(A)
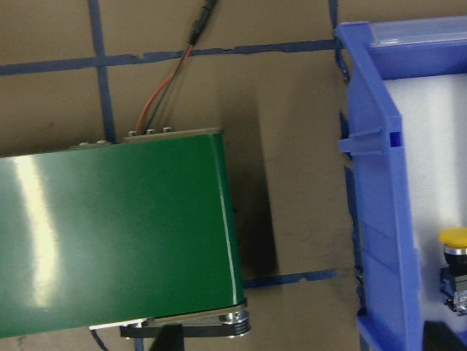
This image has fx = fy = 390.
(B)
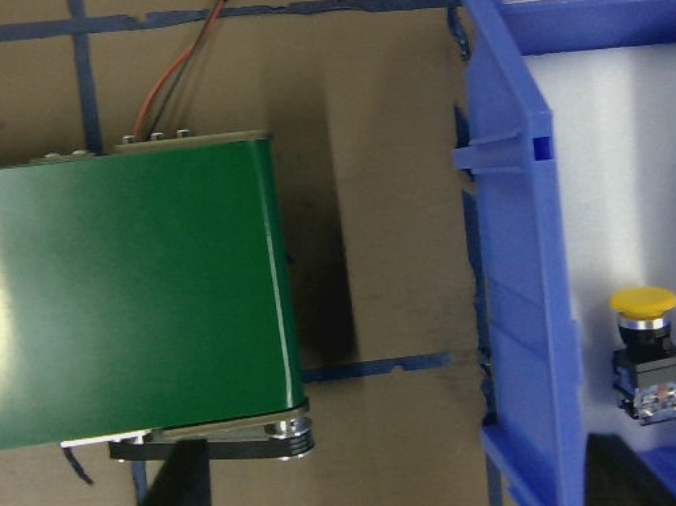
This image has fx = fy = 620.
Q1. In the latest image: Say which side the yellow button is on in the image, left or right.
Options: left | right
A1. right

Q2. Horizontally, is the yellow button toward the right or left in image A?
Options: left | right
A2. right

